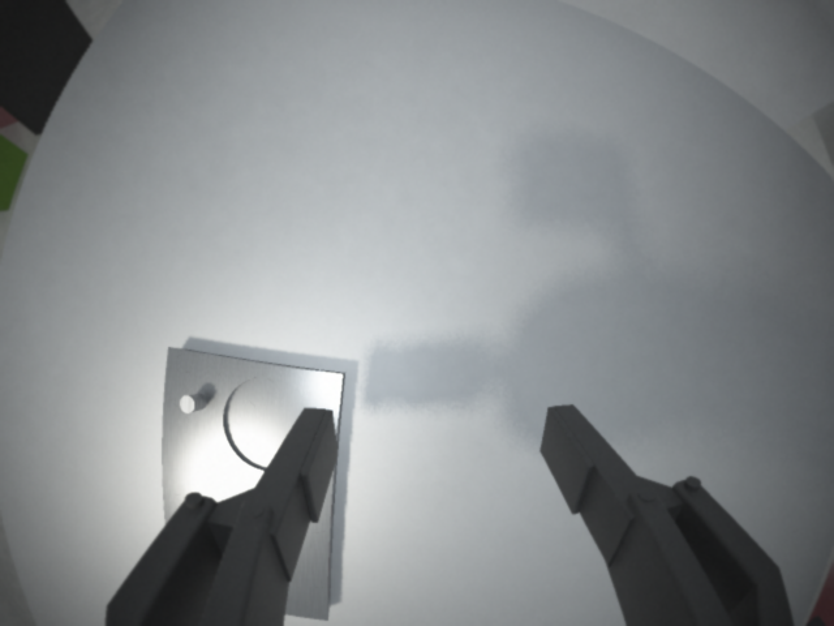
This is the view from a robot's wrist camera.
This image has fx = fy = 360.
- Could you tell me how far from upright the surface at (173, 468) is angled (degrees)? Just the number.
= 90
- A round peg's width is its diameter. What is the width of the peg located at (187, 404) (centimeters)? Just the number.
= 0.7
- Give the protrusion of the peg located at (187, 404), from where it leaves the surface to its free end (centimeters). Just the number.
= 1.2
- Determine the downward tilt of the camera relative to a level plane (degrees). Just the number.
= 79
